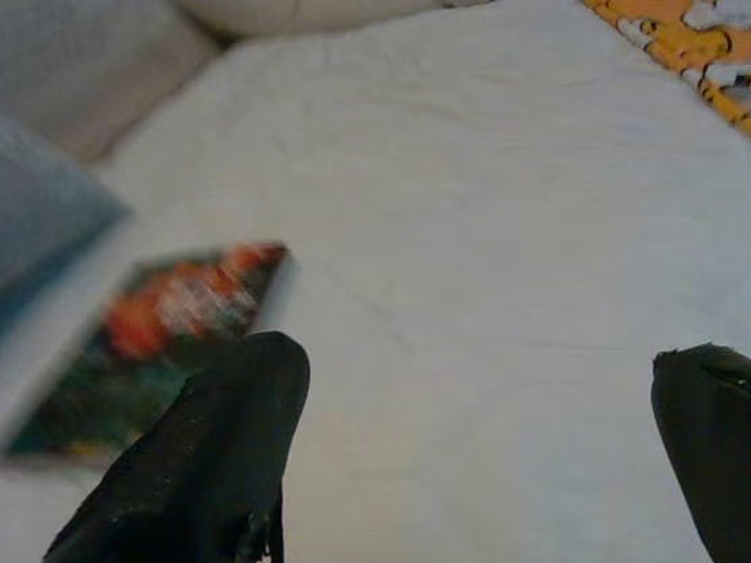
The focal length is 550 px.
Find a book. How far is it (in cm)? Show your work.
Pixel: (134, 346)
Endpoints: (33, 455), (252, 244)
Size in the image = √((252 − 33)² + (455 − 244)²) = 304 px
Physical size ≈ 21.5 cm
Depth = focal length × physical size / size in the image = 550 × 21.5 / 304 = 38.9 cm
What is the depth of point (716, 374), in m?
0.084
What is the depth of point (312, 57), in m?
0.933
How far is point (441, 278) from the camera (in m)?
0.426
